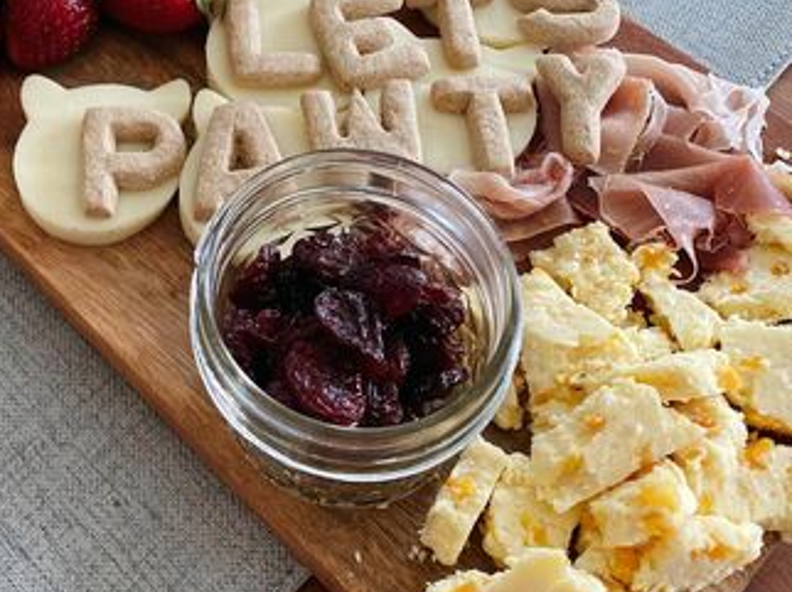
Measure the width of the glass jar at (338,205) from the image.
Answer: 2.9 inches
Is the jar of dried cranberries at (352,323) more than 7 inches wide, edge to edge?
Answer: no
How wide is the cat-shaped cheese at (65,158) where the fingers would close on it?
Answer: 1.6 inches
